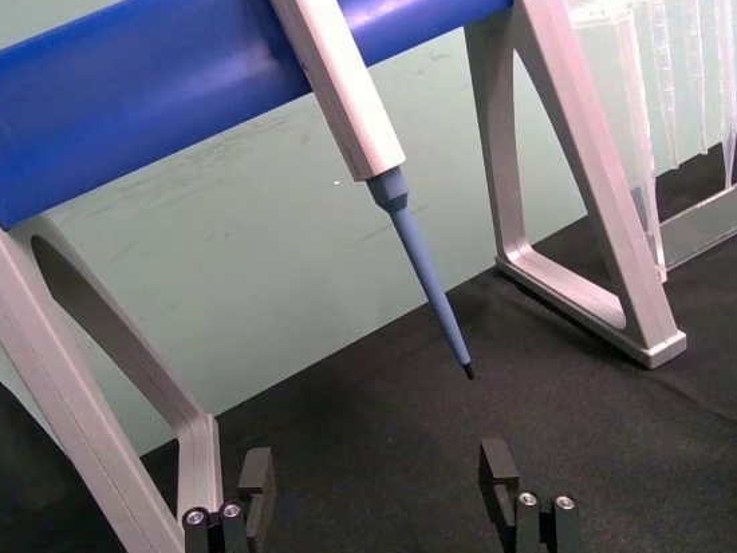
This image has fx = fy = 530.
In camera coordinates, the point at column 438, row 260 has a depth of 783 mm.
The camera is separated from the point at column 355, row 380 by 382 mm.
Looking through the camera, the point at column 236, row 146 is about 629 mm away.
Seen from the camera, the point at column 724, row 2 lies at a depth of 386 mm.
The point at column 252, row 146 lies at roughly 635 mm from the camera.
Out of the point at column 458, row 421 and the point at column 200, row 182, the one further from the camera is the point at column 200, row 182.
